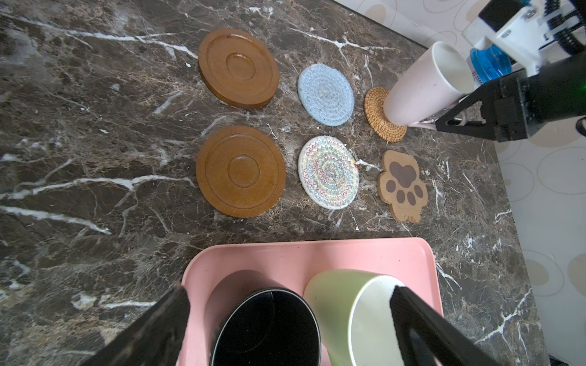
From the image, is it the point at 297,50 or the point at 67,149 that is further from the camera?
the point at 297,50

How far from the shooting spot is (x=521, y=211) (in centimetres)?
55.2

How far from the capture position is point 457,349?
0.06 m

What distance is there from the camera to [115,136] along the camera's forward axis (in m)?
0.21

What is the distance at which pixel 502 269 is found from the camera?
1.460 feet

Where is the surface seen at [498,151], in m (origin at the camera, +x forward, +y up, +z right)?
(0.604, 0.087, 0.613)

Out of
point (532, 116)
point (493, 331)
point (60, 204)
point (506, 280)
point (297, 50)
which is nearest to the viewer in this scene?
point (60, 204)

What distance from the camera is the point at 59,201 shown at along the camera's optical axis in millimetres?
187

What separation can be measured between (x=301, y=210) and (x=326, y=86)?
0.20 m

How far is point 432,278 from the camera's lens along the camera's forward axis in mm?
341

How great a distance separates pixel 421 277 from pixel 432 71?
0.977 feet

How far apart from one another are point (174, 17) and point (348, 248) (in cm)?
37.5

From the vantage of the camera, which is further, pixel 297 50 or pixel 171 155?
pixel 297 50

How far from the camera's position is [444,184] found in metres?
0.43

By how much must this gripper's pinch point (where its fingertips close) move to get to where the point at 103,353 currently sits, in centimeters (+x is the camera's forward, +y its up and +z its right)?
(-3.6, 0.4, -5.4)

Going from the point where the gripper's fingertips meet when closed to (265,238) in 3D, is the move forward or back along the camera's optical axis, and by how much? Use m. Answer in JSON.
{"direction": "forward", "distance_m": 0.159}

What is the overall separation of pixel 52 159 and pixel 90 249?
0.09m

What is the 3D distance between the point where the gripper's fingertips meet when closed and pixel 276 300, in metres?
0.15

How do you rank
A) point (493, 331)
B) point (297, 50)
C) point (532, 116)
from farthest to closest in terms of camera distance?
point (493, 331)
point (297, 50)
point (532, 116)

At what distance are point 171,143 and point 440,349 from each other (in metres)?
0.27

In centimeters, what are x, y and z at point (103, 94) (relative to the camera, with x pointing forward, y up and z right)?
(21.8, 8.8, -19.9)

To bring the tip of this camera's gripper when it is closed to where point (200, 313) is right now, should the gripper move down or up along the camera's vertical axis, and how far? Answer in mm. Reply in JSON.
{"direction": "down", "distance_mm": 74}

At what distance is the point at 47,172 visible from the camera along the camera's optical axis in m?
0.19

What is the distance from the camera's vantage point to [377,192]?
0.35 m

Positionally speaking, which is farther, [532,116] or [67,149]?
[532,116]

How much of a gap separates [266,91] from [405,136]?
289 mm

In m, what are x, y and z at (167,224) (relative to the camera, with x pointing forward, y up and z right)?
(0.216, -0.041, -0.129)
